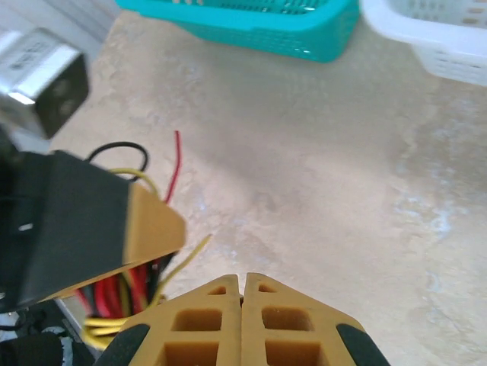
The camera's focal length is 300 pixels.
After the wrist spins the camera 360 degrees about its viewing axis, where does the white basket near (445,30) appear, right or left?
right

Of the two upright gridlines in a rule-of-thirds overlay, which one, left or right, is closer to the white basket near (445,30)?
right

